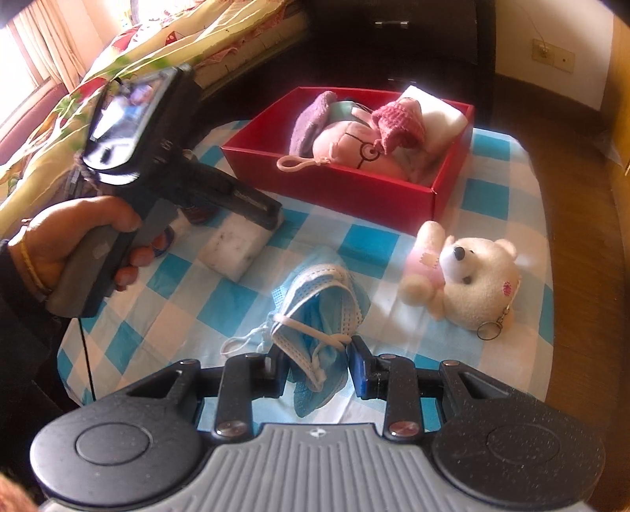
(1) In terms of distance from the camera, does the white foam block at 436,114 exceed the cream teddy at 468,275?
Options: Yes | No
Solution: Yes
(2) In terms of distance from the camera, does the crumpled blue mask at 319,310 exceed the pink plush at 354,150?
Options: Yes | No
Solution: No
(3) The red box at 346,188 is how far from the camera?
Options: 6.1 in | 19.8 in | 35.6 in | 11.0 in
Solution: 11.0 in
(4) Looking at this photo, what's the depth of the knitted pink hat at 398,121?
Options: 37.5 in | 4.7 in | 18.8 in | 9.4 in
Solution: 9.4 in
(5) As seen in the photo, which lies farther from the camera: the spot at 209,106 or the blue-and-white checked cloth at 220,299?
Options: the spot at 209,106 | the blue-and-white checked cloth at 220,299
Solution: the spot at 209,106
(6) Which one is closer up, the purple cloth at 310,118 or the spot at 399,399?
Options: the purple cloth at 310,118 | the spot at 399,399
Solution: the spot at 399,399
